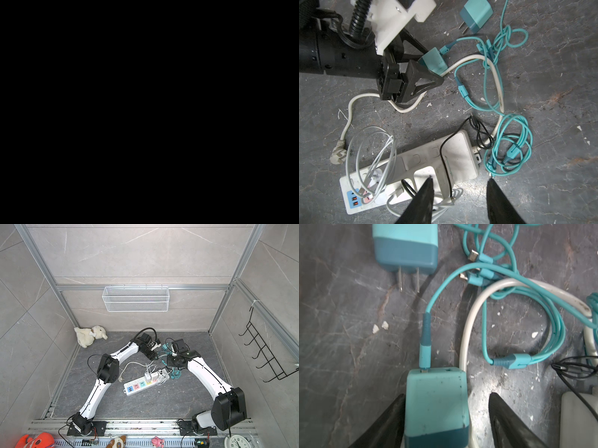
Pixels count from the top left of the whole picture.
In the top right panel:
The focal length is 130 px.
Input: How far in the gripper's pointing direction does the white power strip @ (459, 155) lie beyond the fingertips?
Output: Around 10.1 cm forward.
